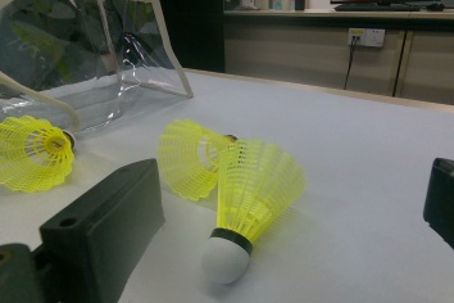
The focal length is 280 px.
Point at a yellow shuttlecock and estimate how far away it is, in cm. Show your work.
Pixel: (35, 145)
Opposite edges: (35, 118), (35, 190)
Size in the image = 190 − 118 = 72 px
Physical size ≈ 6.4 cm
Distance from the camera = focal length × physical size / size in the image = 280 × 6.4 / 72 = 24.9 cm
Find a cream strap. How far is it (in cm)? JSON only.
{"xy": [49, 102], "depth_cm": 28.6}
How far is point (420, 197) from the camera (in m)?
0.222
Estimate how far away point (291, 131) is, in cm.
33.5
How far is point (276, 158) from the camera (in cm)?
18.0
